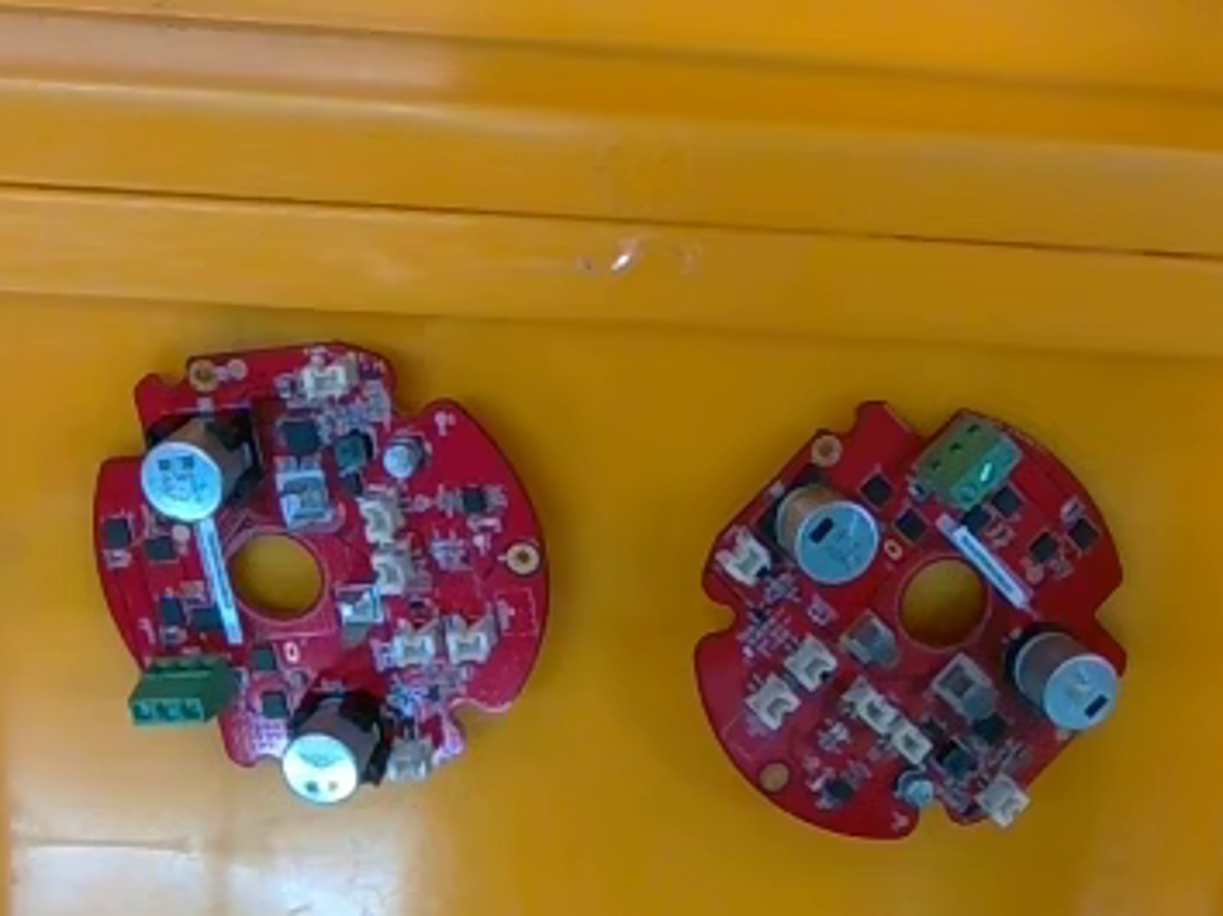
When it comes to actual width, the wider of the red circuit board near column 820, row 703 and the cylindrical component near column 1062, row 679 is the red circuit board.
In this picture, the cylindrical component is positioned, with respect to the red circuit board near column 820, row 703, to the right.
